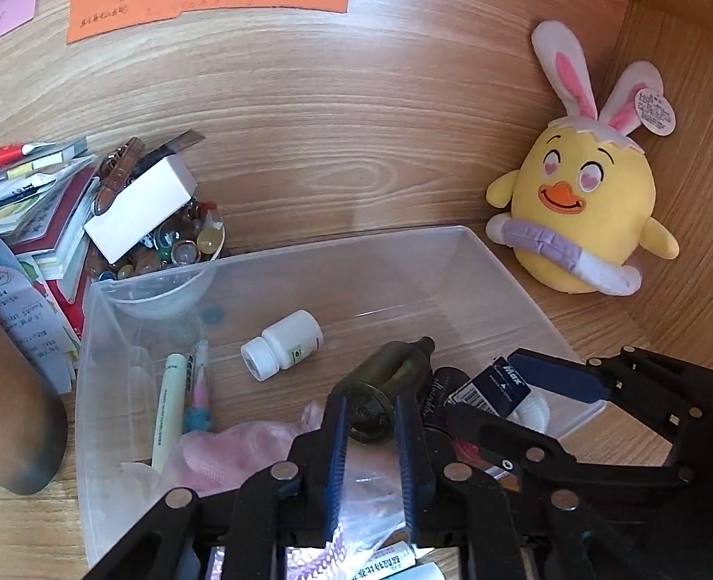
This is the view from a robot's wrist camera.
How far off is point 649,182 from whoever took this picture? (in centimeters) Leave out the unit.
23.0
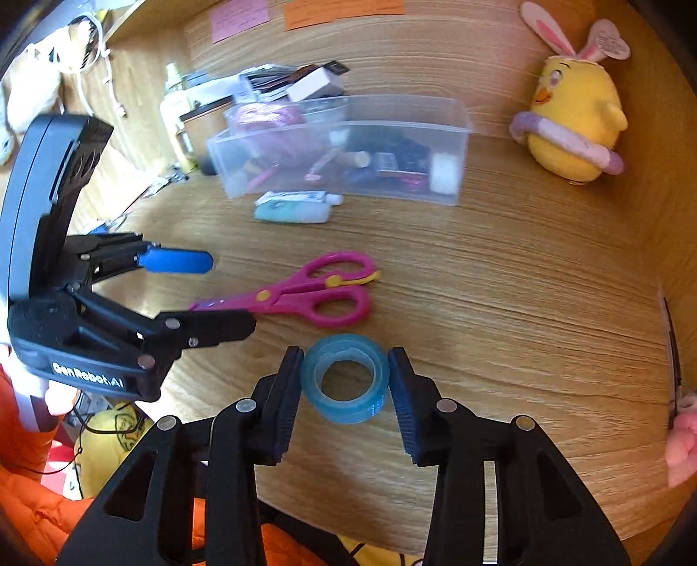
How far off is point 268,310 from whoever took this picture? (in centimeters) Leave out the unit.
15.9
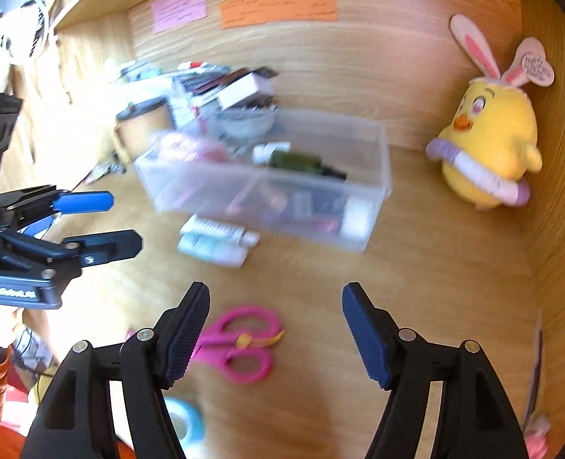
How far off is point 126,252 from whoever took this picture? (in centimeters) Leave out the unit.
12.6
